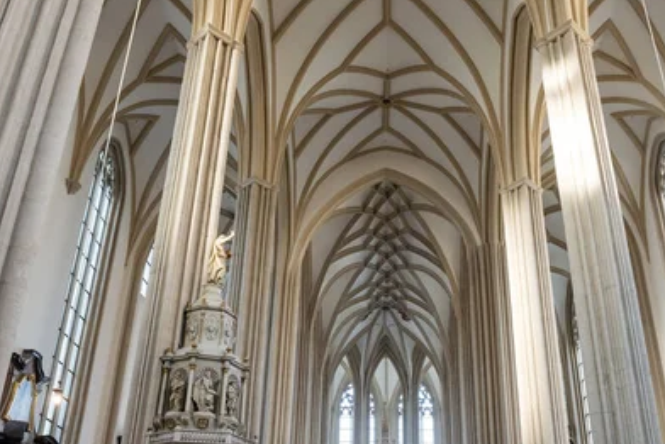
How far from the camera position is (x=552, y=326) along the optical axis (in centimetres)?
1275

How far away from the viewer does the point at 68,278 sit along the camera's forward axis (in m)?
15.1

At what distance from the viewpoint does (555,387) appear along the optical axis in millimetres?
12383

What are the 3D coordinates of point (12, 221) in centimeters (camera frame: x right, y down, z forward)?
(-218, 0, 507)

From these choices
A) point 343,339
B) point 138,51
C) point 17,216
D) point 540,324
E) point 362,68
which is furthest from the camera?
point 343,339

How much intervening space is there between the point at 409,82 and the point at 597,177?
995 centimetres

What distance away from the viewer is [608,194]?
9.14 m

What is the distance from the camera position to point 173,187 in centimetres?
978

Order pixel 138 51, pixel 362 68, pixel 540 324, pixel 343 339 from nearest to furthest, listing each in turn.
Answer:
pixel 540 324 → pixel 138 51 → pixel 362 68 → pixel 343 339

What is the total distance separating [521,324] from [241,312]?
213 inches

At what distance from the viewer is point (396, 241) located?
25.5m

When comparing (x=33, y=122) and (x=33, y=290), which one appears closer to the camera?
(x=33, y=122)

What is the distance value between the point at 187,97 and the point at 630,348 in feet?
22.9

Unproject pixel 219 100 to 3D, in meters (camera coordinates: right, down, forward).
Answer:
(-1.66, -1.79, 10.87)

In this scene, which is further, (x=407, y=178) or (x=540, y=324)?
(x=407, y=178)

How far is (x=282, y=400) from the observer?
56.5ft

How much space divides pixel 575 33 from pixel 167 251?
22.2 feet

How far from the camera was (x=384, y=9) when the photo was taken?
16794 millimetres

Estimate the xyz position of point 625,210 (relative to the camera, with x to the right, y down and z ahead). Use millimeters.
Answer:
(7140, -277, 16960)

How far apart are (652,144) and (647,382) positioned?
9601 millimetres

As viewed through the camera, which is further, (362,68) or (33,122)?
(362,68)

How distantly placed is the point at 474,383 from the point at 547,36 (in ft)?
37.9

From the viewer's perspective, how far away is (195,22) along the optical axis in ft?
38.1
